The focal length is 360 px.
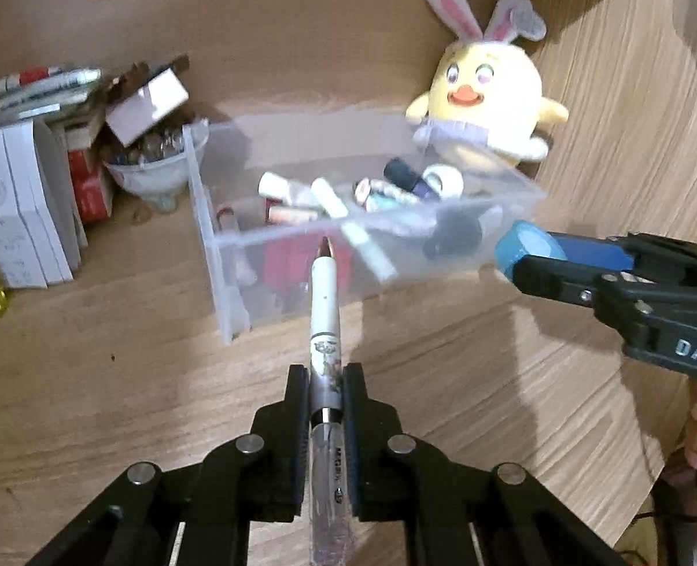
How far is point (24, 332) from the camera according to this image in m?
0.175

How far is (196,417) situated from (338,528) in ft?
0.372

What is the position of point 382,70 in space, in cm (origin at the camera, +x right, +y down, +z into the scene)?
(4.7, -27.4, 40.1)

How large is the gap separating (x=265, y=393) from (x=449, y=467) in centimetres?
13.6

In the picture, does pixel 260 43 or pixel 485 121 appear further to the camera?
pixel 485 121

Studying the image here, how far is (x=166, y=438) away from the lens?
6.11 inches

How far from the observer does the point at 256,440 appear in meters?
0.079

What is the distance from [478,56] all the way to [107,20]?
1.318 ft

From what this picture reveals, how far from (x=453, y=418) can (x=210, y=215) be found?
6.81 inches

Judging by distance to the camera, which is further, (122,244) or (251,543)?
(122,244)

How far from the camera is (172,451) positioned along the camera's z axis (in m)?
0.151

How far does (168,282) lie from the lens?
23.2 centimetres

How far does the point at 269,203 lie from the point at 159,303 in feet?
0.437

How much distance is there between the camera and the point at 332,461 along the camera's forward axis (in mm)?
96

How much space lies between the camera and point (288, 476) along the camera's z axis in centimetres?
7.2

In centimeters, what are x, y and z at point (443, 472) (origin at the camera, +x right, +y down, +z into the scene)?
(2.2, 4.2, 6.9)

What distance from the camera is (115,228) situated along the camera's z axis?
267mm

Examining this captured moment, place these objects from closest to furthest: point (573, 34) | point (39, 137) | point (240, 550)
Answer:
point (240, 550) < point (39, 137) < point (573, 34)

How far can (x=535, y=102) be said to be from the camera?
339 mm

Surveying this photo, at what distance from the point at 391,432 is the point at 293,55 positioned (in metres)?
0.396

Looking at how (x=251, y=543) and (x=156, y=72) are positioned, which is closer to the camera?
(x=251, y=543)

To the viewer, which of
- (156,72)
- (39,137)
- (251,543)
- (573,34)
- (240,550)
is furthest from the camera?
(573,34)

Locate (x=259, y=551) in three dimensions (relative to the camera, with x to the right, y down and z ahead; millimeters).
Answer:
(-38, 122, 123)
